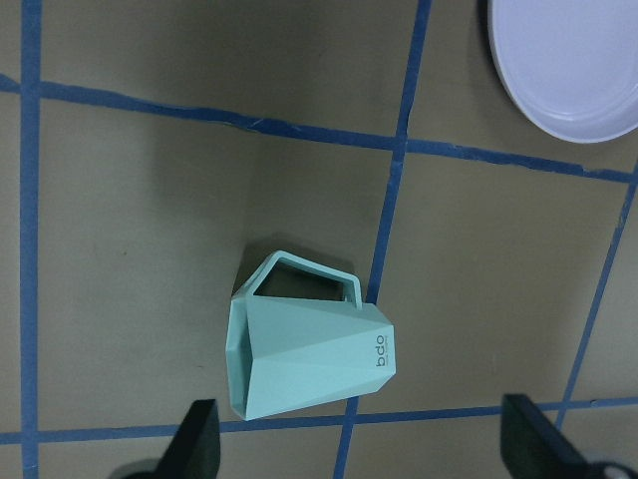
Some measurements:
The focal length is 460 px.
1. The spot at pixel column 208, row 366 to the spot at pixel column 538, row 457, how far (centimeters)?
The distance is about 27.1 cm.
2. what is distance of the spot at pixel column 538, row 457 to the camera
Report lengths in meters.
The spot at pixel column 538, row 457 sits about 0.119 m away.
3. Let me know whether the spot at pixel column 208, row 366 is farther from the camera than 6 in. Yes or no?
yes
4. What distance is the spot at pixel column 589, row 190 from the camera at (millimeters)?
Depth: 411 mm.
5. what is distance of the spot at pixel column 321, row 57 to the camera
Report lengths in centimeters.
It's 31.0 cm away.
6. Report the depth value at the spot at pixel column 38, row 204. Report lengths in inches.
About 11.1 in from the camera.
